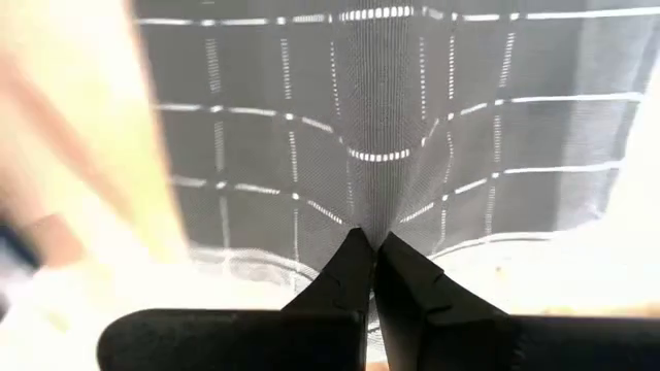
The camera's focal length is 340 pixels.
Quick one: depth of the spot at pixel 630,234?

19.1 centimetres

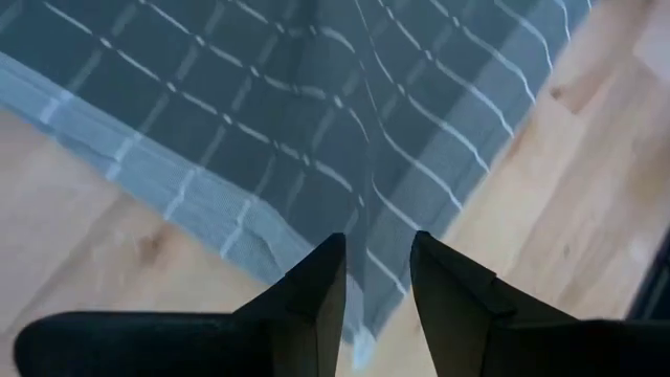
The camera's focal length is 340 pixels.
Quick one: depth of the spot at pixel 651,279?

24.8 centimetres

